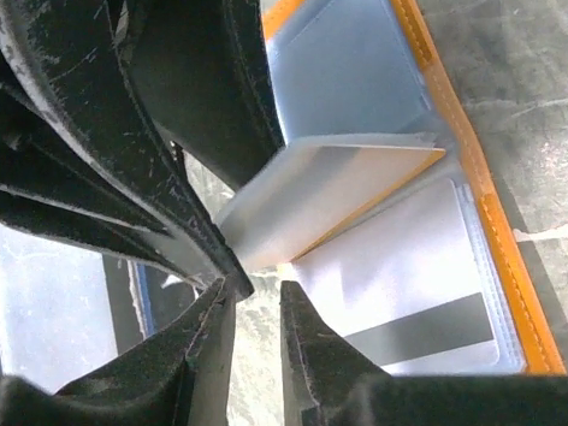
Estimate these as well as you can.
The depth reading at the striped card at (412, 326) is 17.3 centimetres.
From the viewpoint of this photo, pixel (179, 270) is 16.1 centimetres away.
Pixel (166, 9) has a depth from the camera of 13.9 centimetres.
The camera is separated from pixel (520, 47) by 14.1 centimetres.
